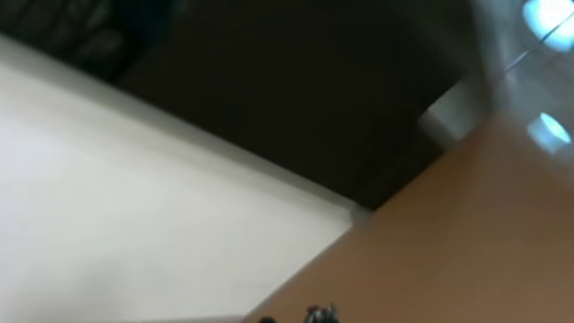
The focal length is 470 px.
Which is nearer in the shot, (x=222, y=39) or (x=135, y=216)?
(x=222, y=39)

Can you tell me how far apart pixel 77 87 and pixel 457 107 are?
784mm

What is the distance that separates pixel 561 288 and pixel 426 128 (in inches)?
15.96

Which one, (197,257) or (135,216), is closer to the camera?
(135,216)

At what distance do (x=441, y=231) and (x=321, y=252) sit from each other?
0.272 metres

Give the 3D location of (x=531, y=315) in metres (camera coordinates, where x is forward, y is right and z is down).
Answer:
(0.842, 0.451, 0.283)

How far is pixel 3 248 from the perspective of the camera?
1.688 ft

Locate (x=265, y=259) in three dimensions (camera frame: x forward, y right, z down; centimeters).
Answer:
(94.0, -4.2, 19.8)

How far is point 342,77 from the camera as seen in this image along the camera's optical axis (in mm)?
731

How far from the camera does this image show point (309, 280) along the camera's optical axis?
1062mm

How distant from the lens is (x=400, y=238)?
98.4 centimetres

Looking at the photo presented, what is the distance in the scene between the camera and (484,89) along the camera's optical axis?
100.5 cm

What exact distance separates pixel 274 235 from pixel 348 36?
1.264ft

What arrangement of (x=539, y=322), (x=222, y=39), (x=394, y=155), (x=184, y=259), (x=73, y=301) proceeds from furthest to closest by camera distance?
1. (x=394, y=155)
2. (x=539, y=322)
3. (x=184, y=259)
4. (x=73, y=301)
5. (x=222, y=39)

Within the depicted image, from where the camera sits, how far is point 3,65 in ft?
1.263

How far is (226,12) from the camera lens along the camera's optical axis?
1.763ft

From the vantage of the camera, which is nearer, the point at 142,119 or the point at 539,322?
the point at 142,119

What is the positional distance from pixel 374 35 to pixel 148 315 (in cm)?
61.7

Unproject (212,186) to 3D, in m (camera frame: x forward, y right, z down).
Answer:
(0.643, -0.101, 0.034)

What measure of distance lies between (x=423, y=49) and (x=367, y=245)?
43.5cm

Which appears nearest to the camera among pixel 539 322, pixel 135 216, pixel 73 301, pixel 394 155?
pixel 135 216

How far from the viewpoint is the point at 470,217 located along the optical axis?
36.54 inches

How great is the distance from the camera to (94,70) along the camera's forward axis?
488 millimetres
